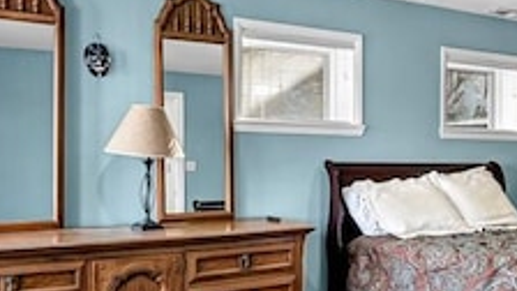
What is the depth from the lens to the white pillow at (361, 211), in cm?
411.7
